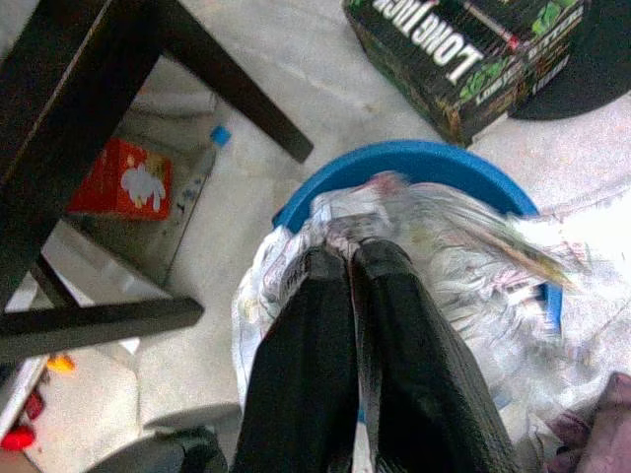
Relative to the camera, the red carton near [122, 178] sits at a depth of 64 centimeters.
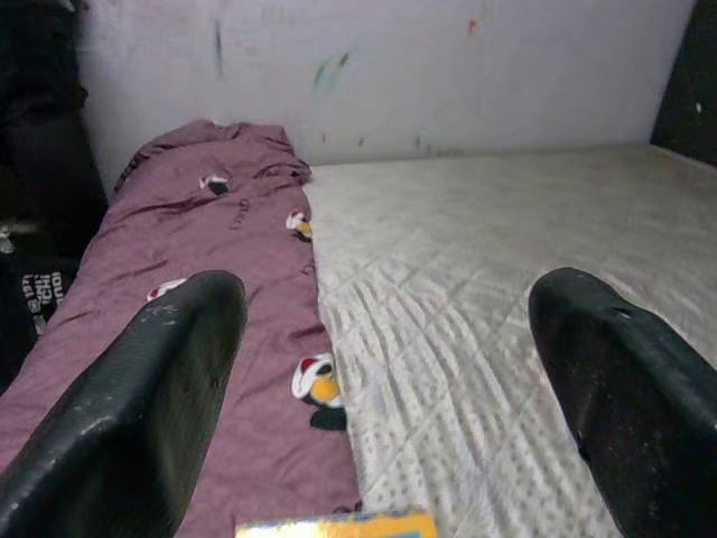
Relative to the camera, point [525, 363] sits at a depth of 63 centimeters.
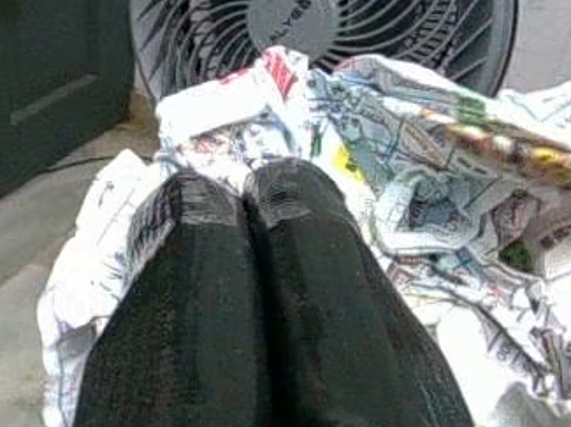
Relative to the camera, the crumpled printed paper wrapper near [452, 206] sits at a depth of 12 centimeters.
